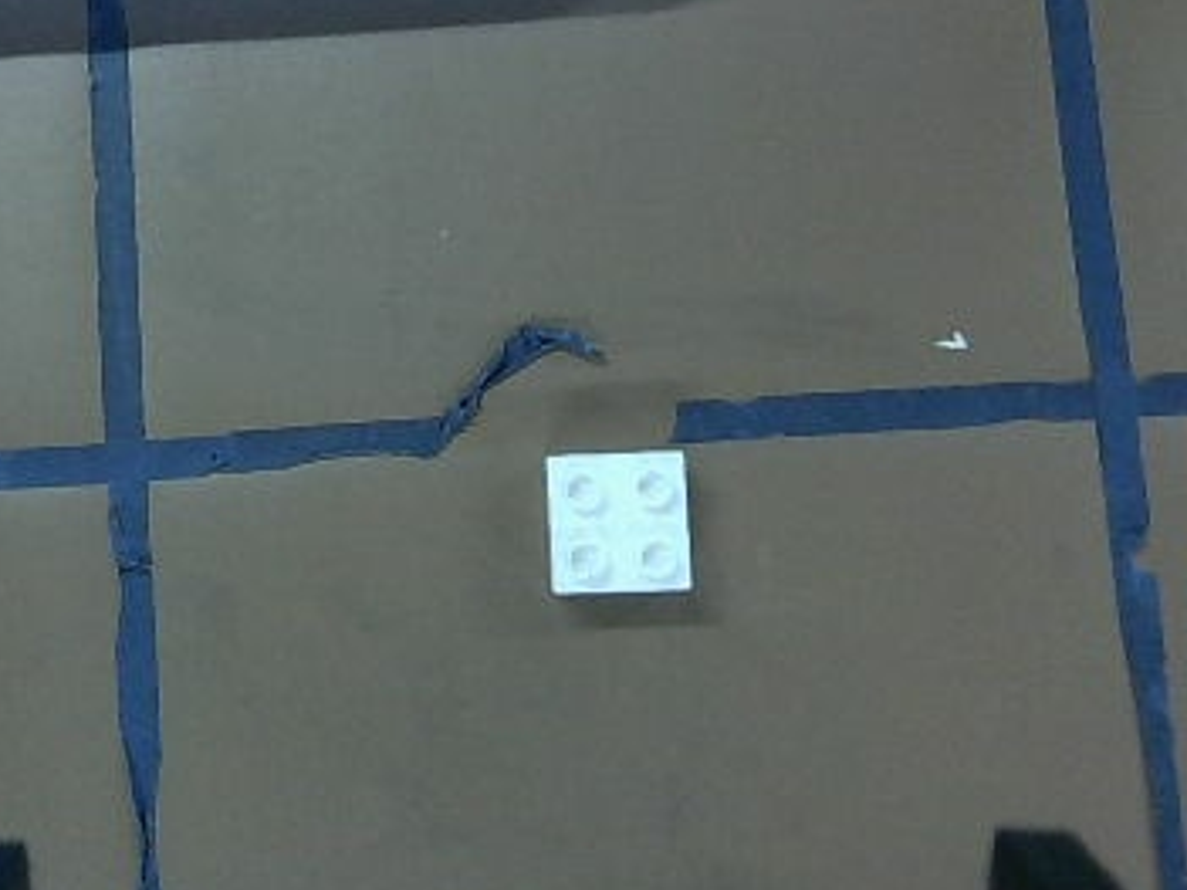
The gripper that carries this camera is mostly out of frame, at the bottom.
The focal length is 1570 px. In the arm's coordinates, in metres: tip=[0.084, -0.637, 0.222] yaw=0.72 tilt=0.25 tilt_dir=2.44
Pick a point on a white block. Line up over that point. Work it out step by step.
White block: at (617, 509)
Going straight down, the gripper lands at: (479, 677)
Gap right in the image: about 0.033 m
Gap up in the image: about 0.039 m
Image right, in the arm's axes = (cos(yaw), sin(yaw)) = (cos(0.72), sin(0.72)) = (0.752, 0.659)
Image up, in the arm's axes = (-sin(yaw), cos(yaw)) = (-0.659, 0.752)
Move = gap right * image right + gap up * image up = 0.033 * (0.752, 0.659) + 0.039 * (-0.659, 0.752) = (-0.001, 0.051) m
Target = tip + move = (0.084, -0.637) + (-0.001, 0.051) = (0.083, -0.586) m
Distance to move = sqrt((-0.001)^2 + 0.051^2) = 0.051 m
Lined up before moving (within 0.02 m)? 0.051 >= 0.02, so no
